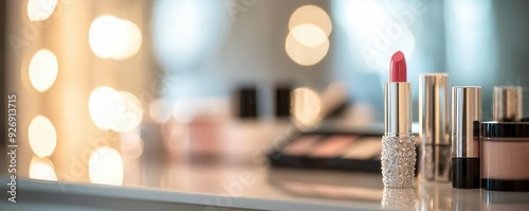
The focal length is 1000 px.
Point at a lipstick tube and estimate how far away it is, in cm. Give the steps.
Location: (435, 127)
Endpoints: (433, 73), (436, 180)
Apparent size = √((436 − 433)² + (180 − 73)²) = 107 px
True size ≈ 8.6 cm
Depth = focal length × true size ÷ apparent size = 1000 × 8.6 ÷ 107 = 80.4 cm
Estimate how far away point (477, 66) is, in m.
0.902
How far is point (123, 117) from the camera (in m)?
1.138
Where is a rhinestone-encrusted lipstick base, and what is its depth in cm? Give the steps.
Location: (398, 161)
Endpoints: (398, 137), (398, 187)
Apparent size = 187 − 137 = 50 px
True size ≈ 3.8 cm
Depth = focal length × true size ÷ apparent size = 1000 × 3.8 ÷ 50 = 76.0 cm
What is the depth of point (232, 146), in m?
1.093
